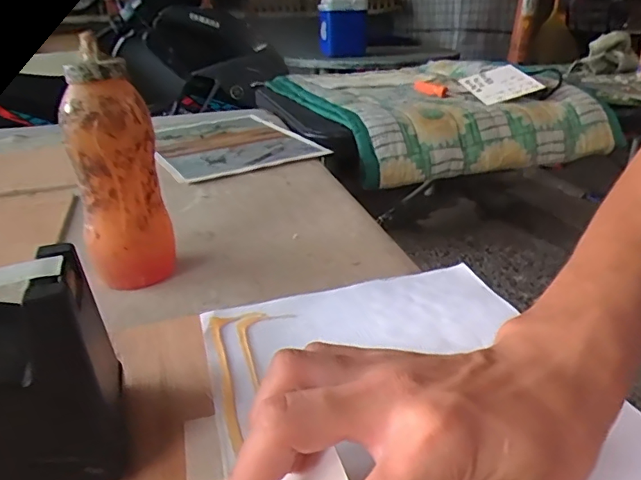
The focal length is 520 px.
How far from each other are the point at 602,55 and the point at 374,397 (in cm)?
140.4

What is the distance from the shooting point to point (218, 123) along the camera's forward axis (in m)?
0.90

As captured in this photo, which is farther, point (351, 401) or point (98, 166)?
point (98, 166)

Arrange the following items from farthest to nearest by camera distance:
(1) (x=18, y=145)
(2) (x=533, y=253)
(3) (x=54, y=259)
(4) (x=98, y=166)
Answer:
(2) (x=533, y=253)
(1) (x=18, y=145)
(4) (x=98, y=166)
(3) (x=54, y=259)

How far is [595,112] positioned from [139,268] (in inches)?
31.84

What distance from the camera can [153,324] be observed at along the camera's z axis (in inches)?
13.51

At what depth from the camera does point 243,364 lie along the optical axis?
30.6cm

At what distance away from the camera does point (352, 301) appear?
1.174 ft

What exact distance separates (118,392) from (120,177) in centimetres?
15.8

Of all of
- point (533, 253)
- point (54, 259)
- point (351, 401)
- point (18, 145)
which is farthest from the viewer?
point (533, 253)

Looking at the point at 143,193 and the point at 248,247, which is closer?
the point at 143,193

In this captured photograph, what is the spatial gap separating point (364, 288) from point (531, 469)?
215 millimetres

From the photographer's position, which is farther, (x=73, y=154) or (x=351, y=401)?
(x=73, y=154)

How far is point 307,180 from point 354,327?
0.31 metres

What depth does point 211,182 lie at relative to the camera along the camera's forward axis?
2.045 ft

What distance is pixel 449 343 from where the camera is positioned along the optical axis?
31.1 cm

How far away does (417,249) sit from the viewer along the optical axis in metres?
2.25

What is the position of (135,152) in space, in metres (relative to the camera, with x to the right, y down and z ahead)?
(-0.129, -0.061, 0.360)

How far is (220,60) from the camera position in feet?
6.21

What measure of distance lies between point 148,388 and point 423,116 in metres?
0.65

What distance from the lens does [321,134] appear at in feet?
2.62

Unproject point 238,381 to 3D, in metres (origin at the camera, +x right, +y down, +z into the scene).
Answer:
(-0.046, 0.079, 0.289)

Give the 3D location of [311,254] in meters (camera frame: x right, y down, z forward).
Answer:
(-0.008, 0.013, 0.438)
